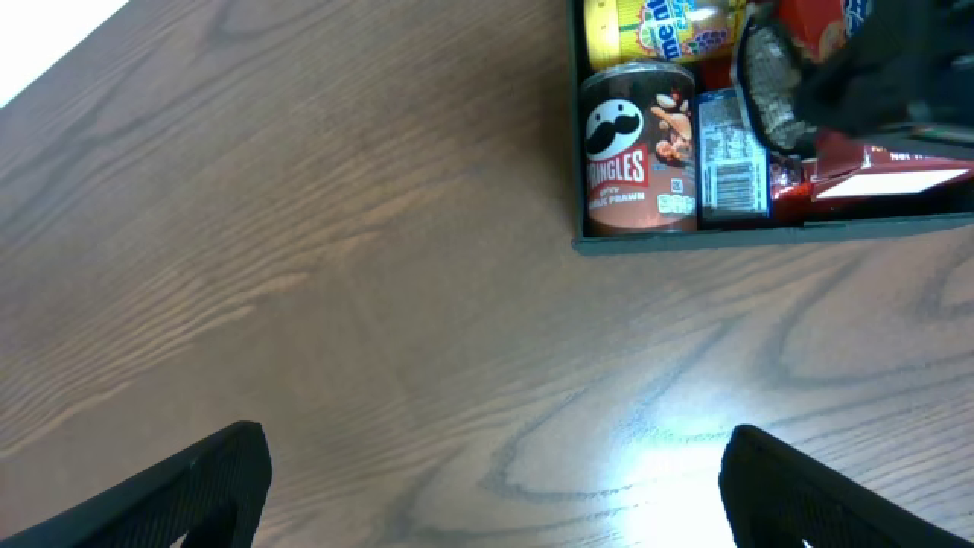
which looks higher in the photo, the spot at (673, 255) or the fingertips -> The spot at (673, 255) is higher in the photo.
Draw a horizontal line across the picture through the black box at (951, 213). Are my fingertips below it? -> Yes.
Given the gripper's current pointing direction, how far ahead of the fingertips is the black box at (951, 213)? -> 5.7 inches along the approach axis.
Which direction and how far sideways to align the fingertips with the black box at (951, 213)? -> Something like 8.4 inches right.
